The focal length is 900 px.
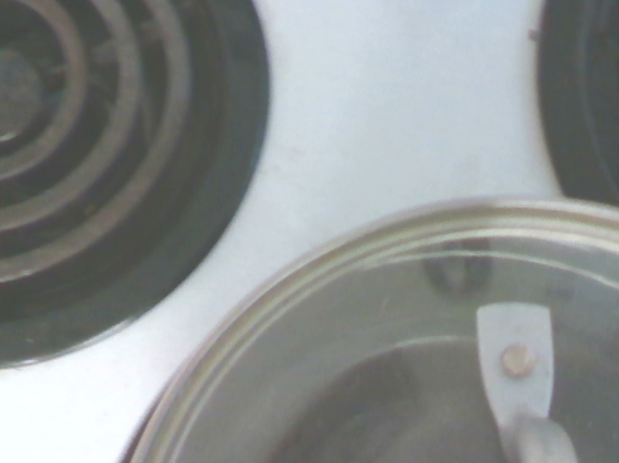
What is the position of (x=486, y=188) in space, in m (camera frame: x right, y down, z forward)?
(0.058, -0.014, 0.296)

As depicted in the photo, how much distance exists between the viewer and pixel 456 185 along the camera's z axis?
298 millimetres

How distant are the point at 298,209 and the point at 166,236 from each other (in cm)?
4.4

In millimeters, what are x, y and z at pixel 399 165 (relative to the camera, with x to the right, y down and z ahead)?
(30, -22, 301)

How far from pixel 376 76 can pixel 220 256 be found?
3.18 inches

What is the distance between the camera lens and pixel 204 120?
12.07 inches

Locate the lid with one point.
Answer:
(373, 406)

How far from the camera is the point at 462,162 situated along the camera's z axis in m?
0.299

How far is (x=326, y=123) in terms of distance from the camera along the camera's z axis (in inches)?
12.08

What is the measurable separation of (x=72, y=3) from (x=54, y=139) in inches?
2.09

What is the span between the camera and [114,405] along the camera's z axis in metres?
0.293

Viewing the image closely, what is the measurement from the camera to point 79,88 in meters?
0.309

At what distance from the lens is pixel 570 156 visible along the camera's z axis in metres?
0.288

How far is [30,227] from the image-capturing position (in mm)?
298

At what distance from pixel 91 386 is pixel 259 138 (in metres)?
0.097
